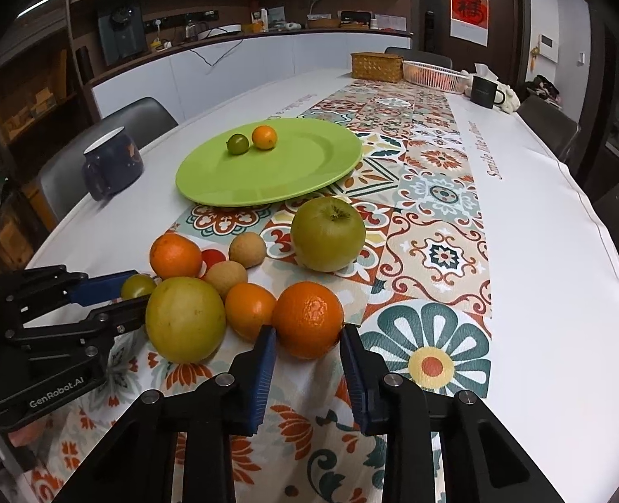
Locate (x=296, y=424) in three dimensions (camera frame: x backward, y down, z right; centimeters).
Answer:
(-11.2, 9.1, -0.7)

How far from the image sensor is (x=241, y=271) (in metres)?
0.160

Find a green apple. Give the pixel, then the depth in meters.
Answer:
(328, 234), 0.148 meters

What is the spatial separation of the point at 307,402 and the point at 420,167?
0.899 ft

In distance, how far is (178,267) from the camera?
15.4cm

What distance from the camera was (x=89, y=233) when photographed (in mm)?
245

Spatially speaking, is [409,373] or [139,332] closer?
[409,373]

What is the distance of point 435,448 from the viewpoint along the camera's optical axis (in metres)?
0.092

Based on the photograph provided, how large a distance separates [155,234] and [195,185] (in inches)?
2.59

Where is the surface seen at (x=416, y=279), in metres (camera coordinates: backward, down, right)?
(-0.169, 0.019, 0.076)

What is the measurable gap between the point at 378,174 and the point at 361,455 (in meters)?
0.255

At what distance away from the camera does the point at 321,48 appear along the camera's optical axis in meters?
1.468

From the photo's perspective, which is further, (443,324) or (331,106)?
(331,106)

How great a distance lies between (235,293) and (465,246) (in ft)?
0.600

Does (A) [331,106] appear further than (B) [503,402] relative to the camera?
Yes

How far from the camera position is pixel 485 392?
10.9cm

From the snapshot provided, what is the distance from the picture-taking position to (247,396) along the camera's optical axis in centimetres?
6.8

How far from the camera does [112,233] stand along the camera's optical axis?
0.235 m
